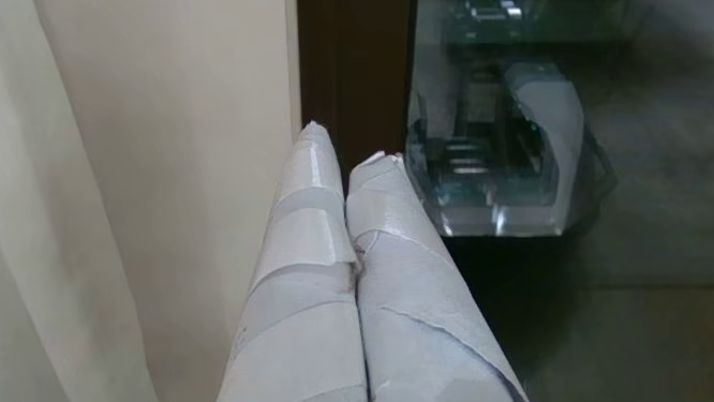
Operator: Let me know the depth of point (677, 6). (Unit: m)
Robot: 0.670 m.
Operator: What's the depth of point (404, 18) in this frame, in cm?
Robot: 63.3 cm.
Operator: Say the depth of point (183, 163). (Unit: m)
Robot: 0.614 m.
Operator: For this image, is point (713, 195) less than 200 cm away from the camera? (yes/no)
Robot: Yes.
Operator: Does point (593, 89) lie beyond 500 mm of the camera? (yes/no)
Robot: Yes.
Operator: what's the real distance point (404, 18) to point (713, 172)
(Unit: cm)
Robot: 40.0 cm.
